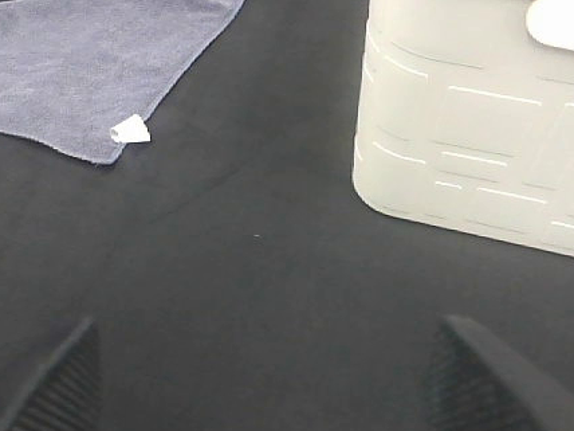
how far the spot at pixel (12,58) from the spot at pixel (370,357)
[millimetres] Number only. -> 380
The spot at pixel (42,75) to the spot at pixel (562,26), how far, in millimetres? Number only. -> 394
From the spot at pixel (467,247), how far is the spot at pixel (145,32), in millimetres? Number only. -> 326
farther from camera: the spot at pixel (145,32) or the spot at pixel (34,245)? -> spot at pixel (145,32)
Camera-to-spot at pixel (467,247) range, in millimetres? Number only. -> 447
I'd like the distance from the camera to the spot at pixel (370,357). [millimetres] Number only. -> 396
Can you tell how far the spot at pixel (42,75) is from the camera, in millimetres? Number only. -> 530
